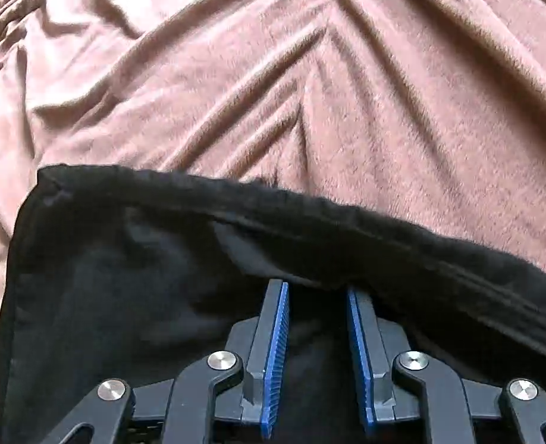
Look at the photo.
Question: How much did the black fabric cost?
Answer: The photo can't tell me what the black fabric cost.

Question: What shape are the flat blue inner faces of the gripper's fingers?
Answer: They look like long, narrow strips that taper towards the tips.

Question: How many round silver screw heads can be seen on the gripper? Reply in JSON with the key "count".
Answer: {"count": 4}

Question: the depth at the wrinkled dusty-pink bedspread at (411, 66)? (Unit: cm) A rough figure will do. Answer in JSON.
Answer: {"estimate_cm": 14}

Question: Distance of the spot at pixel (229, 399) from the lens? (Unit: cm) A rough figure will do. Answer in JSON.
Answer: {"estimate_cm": 8}

